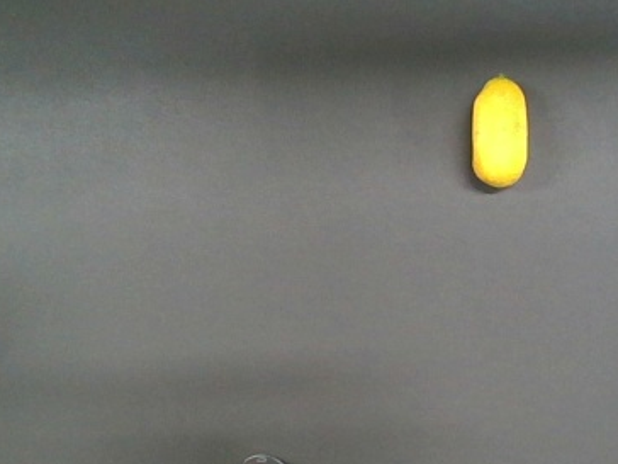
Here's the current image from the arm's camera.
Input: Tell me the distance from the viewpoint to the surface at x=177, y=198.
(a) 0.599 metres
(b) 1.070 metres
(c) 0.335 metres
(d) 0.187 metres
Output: (a)
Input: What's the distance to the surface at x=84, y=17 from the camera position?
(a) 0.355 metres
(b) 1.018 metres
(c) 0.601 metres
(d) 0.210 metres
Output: (c)
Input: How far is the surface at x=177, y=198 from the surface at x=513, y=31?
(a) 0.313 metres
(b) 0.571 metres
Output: (a)
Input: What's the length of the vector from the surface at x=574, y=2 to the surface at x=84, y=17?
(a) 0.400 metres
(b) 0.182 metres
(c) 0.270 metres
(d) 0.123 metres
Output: (a)
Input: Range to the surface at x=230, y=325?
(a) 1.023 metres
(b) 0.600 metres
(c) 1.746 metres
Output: (b)
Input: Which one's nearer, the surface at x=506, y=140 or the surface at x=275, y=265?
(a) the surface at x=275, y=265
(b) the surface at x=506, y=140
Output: (b)
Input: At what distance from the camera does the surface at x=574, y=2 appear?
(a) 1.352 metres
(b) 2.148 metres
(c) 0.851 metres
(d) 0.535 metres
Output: (d)
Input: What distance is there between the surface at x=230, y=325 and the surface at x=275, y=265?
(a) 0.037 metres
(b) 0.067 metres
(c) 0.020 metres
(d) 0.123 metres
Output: (b)
